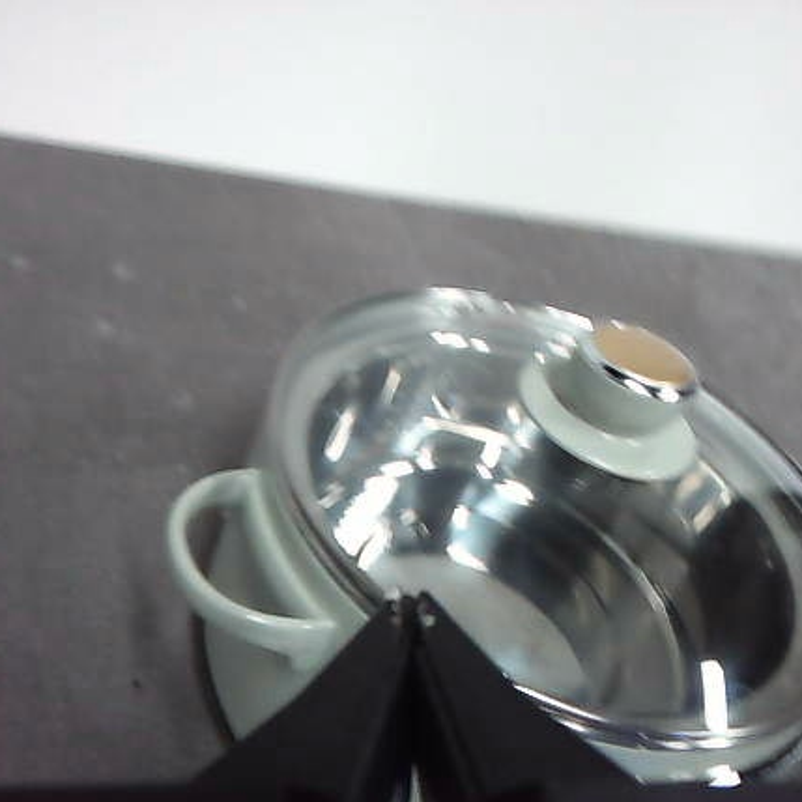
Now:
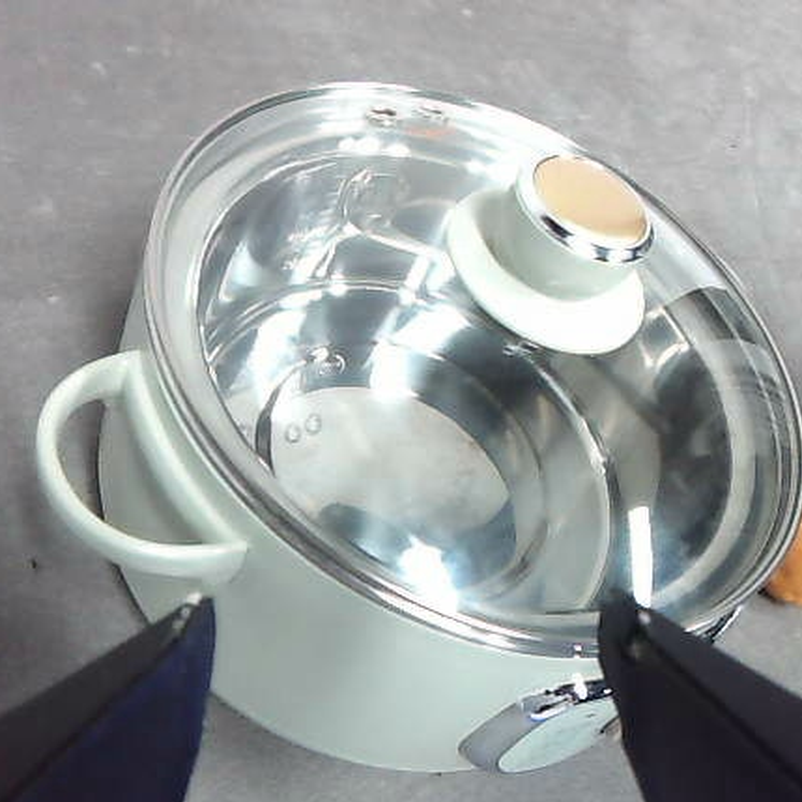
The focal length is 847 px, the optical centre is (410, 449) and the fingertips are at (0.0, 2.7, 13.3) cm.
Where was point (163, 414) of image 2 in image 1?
[274, 518]
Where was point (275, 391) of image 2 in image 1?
[367, 539]
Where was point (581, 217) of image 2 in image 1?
[635, 367]
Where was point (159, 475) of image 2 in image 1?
[265, 570]
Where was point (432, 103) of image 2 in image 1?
[508, 306]
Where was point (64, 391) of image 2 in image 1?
[195, 492]
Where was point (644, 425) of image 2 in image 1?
[701, 577]
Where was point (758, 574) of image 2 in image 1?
out of view
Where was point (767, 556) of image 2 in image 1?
out of view
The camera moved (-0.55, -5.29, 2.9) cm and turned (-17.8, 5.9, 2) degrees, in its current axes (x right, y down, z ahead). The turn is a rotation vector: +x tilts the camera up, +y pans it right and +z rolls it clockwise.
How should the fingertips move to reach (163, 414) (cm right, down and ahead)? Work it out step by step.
Same point in image 1: (274, 518)
Lens distortion: small
Without the rotation = (274, 518) rotated by (17.8, -5.9, -2) degrees = (176, 256)
Parallax in y = 256 - 414 = -158 px
Pixels from centre = 256 - 449 = -193 px
Depth = (focal length * move down - pixels from centre * move ahead) / parallax = (847 * (-5.29) - (-193) * 2.9) / (-158) = (-4480.63 - (-559.7)) / (-158) = -3920.93 / (-158) = 24.8 cm
Right of the camera = (x - centre x) * depth / focal length = (163 - 410) * 24.8 / 847 = -7.2 cm
Down from the camera = (y - centre y) * depth / focal length = (414 - 449) * 24.8 / 847 = -1.0 cm
From the fingertips = (right, down, depth) - fingertips = (-7.2, -1.0, 24.8) - (0.0, 2.7, 13.3) = (-7.2, -3.7, 11.5) cm
Between the fingers? no
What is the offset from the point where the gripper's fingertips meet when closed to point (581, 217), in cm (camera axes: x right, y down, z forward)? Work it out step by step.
Same point in image 1: (635, 367)
Lens distortion: small
Without the rotation = (635, 367) rotated by (17.8, -5.9, -2) degrees = (550, 82)
Parallax in y = 82 - 217 = -135 px
Pixels from centre = 82 - 449 = -367 px
Depth = (focal length * move down - pixels from centre * move ahead) / parallax = (847 * (-5.29) - (-367) * 2.9) / (-135) = (-4480.63 - (-1064.3)) / (-135) = -3416.33 / (-135) = 25.3 cm
Right of the camera = (x - centre x) * depth / focal length = (581 - 410) * 25.3 / 847 = 5.1 cm
Down from the camera = (y - centre y) * depth / focal length = (217 - 449) * 25.3 / 847 = -6.9 cm
From the fingertips = (right, down, depth) - fingertips = (5.1, -6.9, 25.3) - (0.0, 2.7, 13.3) = (5.1, -9.6, 12.0) cm
Between the fingers? no
